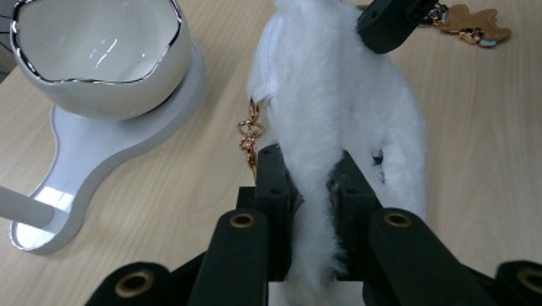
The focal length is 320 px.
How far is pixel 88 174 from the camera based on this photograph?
278 mm

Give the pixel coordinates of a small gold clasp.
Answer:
(249,128)

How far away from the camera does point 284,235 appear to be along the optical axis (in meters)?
0.083

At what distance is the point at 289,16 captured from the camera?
0.114 metres

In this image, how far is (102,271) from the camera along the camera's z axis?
0.247 metres

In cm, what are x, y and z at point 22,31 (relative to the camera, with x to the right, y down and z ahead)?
(-18.8, -9.2, 23.9)

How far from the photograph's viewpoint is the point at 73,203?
0.268 metres

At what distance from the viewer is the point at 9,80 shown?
398 millimetres

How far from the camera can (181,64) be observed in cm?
27.3

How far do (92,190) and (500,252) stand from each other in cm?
31.6

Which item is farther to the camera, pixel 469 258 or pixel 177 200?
pixel 177 200

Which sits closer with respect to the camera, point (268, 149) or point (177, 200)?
point (268, 149)

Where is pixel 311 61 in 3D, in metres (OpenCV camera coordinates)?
(0.014, -0.031, 0.106)

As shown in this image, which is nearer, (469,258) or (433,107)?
(469,258)

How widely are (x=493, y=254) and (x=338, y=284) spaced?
170 mm

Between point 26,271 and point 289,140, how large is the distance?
0.278 meters

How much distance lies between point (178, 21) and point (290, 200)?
22.5cm

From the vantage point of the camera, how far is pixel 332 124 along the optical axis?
0.343 feet
